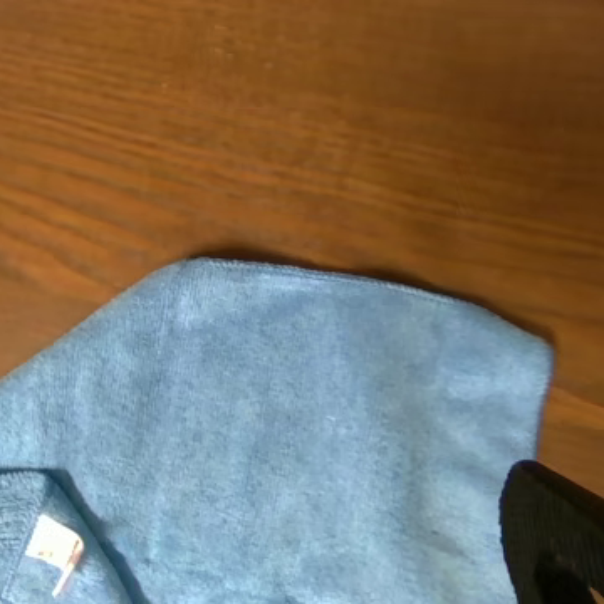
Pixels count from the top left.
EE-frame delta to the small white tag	3 inches to the left, 6 inches down, 5 inches forward
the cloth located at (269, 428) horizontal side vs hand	Right
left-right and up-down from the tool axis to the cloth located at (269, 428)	1 inch to the right, 4 inches down
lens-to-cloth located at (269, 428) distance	10 inches
